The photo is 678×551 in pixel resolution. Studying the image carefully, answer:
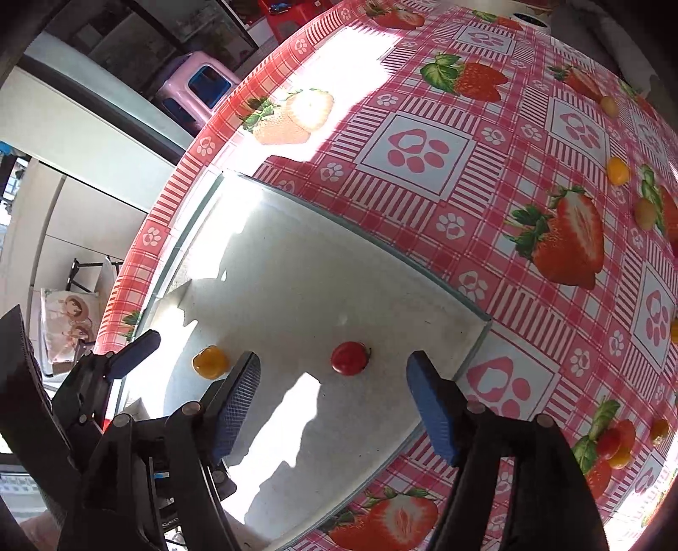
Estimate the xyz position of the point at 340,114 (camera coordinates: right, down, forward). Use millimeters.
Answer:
(7, -156, 195)

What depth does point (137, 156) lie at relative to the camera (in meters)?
0.82

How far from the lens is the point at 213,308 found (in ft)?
0.62

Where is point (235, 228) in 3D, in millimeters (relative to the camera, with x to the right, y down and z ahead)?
(-79, -49, 197)

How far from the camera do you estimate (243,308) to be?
181 millimetres

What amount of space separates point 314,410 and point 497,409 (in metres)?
0.11

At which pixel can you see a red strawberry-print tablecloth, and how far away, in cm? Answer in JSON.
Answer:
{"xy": [465, 177], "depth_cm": 15.0}

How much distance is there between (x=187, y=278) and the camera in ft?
0.66

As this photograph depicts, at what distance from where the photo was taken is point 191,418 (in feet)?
0.22

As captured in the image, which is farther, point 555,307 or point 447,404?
point 555,307

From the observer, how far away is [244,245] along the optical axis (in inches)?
7.54

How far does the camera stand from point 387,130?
0.18 meters

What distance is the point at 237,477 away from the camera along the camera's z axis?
160 millimetres

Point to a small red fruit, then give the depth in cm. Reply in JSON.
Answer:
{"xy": [349, 357], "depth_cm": 13.8}

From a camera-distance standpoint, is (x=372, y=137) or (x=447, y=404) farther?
(x=372, y=137)

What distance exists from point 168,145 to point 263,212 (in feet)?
3.97

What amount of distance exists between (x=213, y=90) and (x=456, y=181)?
144.2 centimetres

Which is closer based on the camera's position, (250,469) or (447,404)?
(447,404)

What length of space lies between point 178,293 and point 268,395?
12.1 cm
